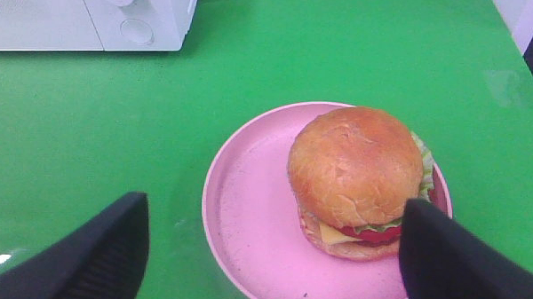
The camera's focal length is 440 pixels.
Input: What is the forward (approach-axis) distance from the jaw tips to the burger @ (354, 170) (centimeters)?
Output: 17
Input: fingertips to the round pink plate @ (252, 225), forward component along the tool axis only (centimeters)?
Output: 22
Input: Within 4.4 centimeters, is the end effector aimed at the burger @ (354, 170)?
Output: No
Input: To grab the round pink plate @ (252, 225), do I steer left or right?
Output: left
